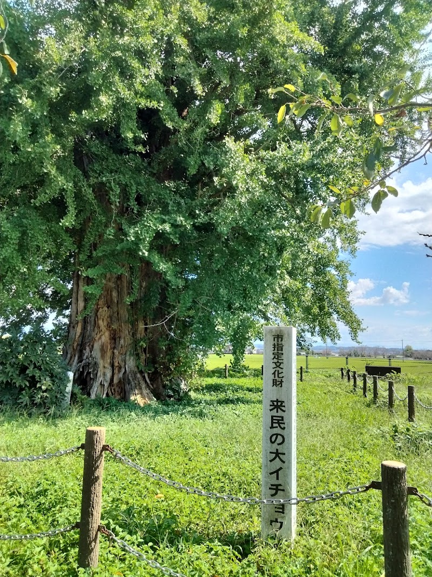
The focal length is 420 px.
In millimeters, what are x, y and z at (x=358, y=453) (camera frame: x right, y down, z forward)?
(2020, 2346, 6008)

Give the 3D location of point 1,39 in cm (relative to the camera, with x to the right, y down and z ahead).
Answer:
(-100, -116, 197)

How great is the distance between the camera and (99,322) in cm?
1130

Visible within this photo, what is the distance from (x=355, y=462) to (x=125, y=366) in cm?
735

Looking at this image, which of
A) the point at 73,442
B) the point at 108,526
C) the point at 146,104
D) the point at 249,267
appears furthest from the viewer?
the point at 249,267

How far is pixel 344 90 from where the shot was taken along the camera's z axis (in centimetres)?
1188

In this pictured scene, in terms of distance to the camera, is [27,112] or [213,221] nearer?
[27,112]

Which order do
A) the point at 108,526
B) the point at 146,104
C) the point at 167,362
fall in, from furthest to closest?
the point at 167,362, the point at 146,104, the point at 108,526

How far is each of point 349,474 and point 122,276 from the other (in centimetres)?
809

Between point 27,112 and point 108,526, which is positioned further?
point 27,112

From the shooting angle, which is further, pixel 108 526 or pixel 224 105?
pixel 224 105

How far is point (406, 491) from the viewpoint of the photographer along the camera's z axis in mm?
2734

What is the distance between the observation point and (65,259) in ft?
38.5

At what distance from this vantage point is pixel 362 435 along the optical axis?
7348 millimetres

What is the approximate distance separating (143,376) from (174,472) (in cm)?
690

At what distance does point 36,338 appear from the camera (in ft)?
32.5

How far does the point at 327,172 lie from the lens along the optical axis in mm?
10250

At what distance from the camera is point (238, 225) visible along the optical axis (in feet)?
33.7

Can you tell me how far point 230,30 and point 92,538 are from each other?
9.67m

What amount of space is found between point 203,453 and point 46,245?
5.74 m

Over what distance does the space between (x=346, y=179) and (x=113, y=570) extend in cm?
980

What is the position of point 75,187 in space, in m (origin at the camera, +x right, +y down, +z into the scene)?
(-3.26, -2.35, 9.86)

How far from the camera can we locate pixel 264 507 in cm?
395
